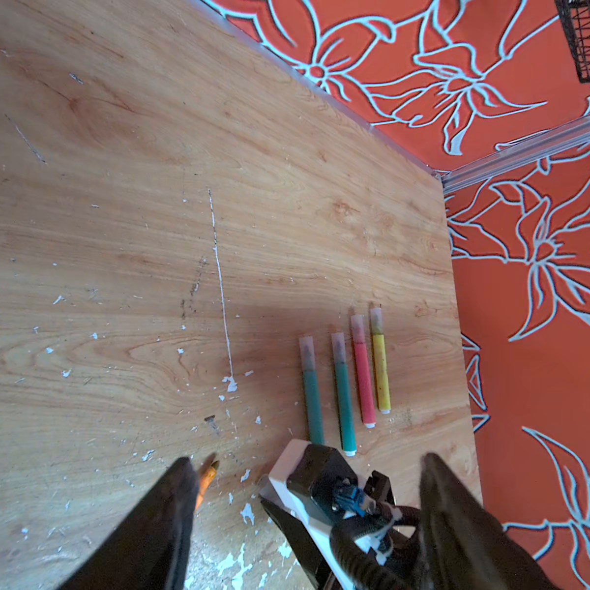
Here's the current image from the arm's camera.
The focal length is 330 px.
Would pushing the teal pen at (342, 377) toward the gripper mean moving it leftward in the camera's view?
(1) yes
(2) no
1
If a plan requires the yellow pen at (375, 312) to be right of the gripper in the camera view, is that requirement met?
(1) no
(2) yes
2
